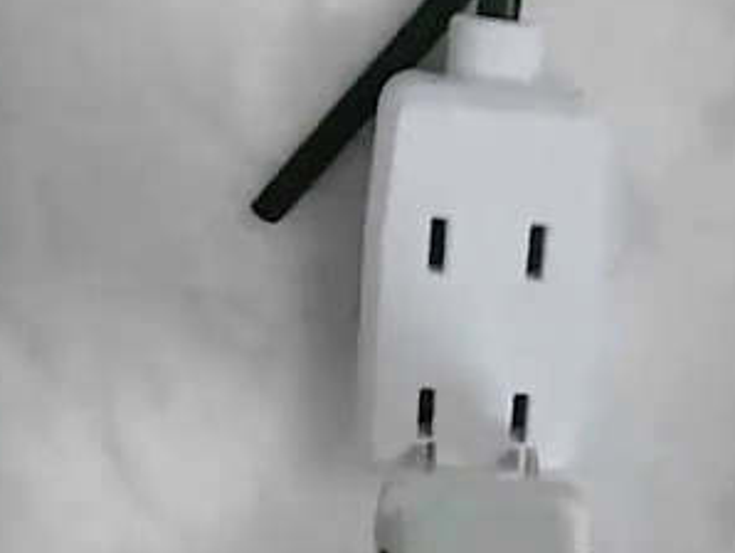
**Question:** Compare the depth of point column 440, row 45 and the white two-prong plug at pixel column 482, row 546. Which is farther?
**Answer:** point column 440, row 45

**Question:** what is distance of point column 75, row 206 to the camera
**Answer:** 16.0 centimetres

**Question:** How long would a straight line from the white two-prong plug at pixel column 482, row 546 to the white outlet block at pixel column 482, row 280 be?
**Answer:** 3.5 centimetres

